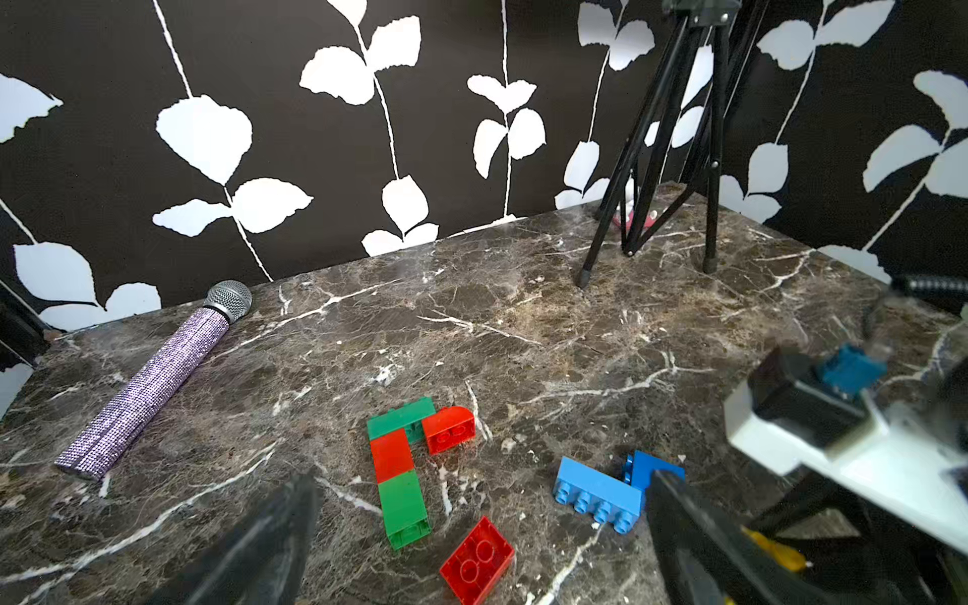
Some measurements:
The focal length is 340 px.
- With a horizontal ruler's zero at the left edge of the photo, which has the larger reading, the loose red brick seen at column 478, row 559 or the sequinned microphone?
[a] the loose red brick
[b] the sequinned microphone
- [a]
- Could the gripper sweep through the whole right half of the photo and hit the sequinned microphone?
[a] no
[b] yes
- [a]
